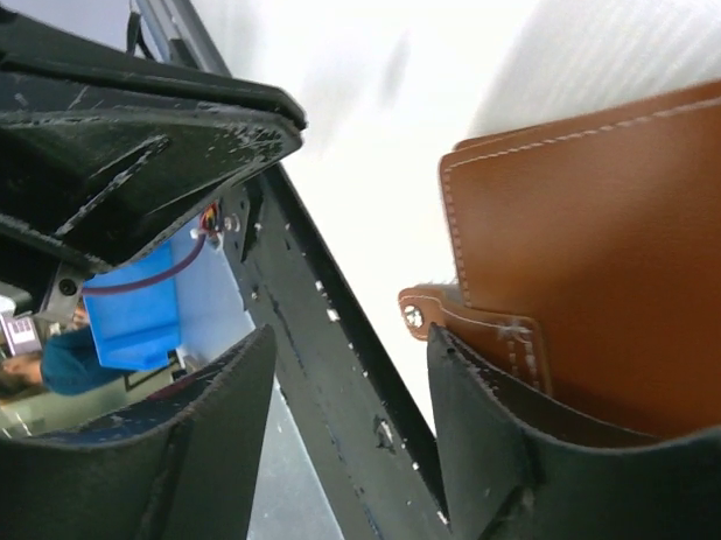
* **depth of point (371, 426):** 8.9 inches.
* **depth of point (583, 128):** 3.6 inches.
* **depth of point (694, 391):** 3.3 inches.
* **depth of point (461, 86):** 5.3 inches.
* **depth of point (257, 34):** 10.0 inches.
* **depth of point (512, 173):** 4.2 inches.
